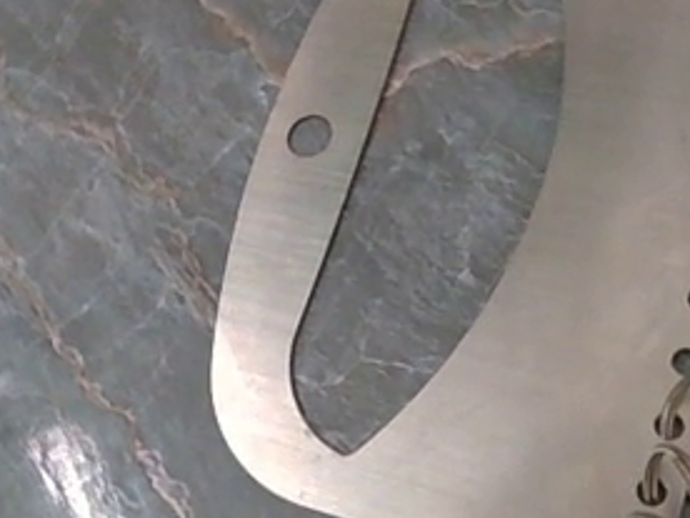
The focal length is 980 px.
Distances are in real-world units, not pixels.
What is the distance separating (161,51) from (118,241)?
39mm

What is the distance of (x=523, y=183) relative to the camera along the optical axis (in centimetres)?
16.4

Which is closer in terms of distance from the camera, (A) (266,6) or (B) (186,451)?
(B) (186,451)

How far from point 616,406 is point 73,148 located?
0.363 feet

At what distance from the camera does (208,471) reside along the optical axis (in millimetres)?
158

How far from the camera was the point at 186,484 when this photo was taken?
15.8 cm

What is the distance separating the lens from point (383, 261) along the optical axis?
0.541 ft

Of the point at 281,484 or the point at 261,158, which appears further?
the point at 261,158

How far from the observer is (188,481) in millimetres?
158

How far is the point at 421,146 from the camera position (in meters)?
0.171

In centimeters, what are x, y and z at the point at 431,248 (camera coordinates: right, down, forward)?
(1.4, -0.1, 16.4)

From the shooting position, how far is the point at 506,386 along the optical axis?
151mm

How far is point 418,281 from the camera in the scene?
0.162 meters

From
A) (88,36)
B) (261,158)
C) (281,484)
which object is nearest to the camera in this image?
(281,484)

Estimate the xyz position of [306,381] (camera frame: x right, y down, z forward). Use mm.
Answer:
(-6, 20, 160)

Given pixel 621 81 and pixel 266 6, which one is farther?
pixel 266 6

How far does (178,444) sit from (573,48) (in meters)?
0.094

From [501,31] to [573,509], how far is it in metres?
0.083

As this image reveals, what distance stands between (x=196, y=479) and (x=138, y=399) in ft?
0.060

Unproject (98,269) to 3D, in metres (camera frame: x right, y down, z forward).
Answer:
(-0.045, 0.002, 0.178)

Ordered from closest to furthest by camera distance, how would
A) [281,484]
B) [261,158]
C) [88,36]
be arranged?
[281,484] → [261,158] → [88,36]

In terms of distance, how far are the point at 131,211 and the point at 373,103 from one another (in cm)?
4.8

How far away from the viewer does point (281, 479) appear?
154 millimetres
